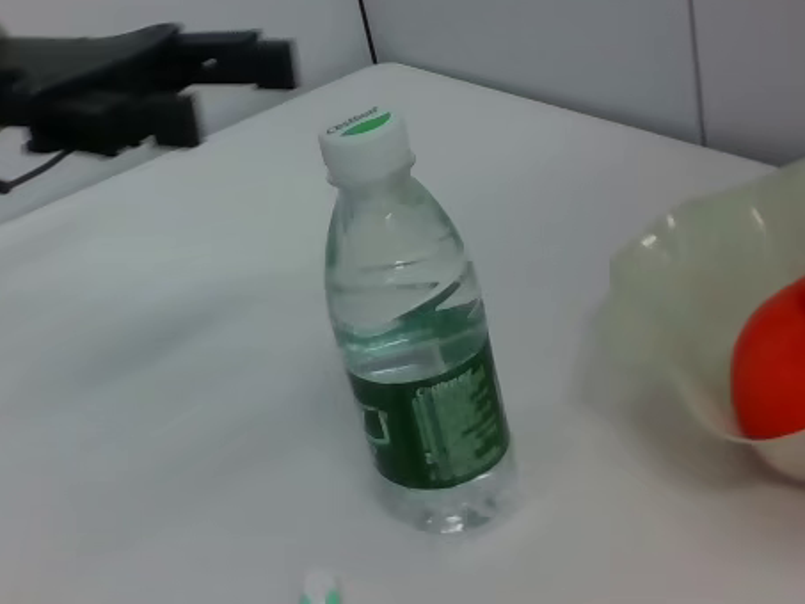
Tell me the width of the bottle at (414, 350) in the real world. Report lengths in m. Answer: 0.058 m.
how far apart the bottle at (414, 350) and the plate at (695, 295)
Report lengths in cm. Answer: 17.8 cm.
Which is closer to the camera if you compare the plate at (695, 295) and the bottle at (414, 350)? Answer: The bottle.
